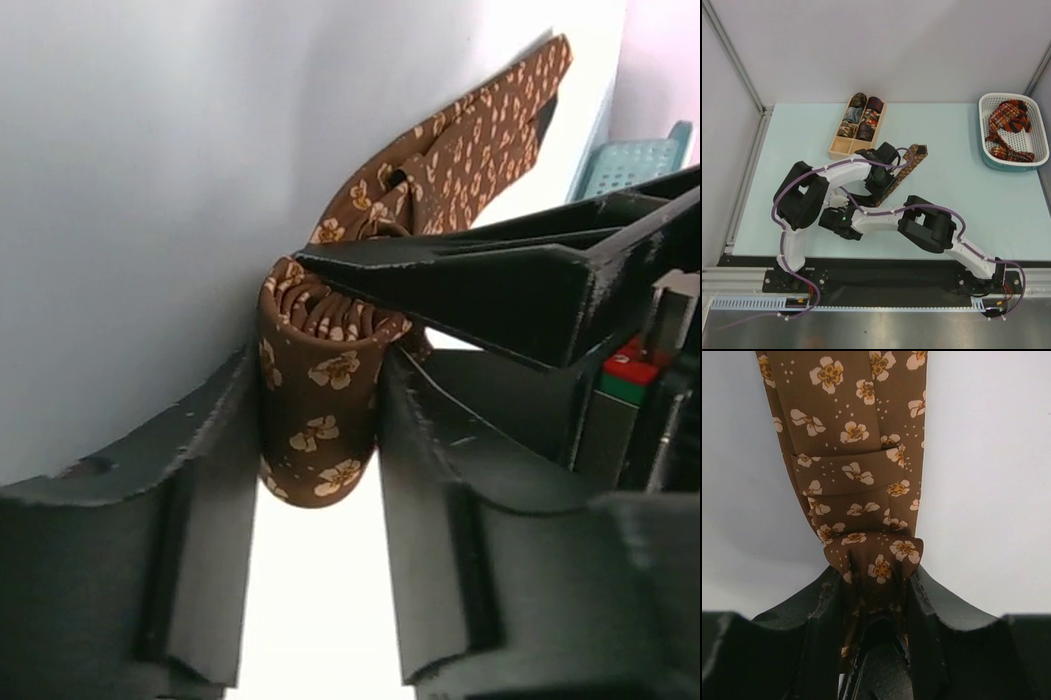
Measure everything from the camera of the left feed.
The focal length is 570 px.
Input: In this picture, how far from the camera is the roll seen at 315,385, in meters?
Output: Maybe 0.128 m.
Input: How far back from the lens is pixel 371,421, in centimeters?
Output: The camera is 13.8 cm from pixel 371,421.
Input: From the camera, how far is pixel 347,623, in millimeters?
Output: Approximately 261 mm.
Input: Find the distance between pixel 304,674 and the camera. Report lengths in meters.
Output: Looks like 0.231 m.
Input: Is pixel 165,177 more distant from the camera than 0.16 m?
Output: no
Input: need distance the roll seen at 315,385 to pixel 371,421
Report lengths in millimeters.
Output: I get 19 mm.
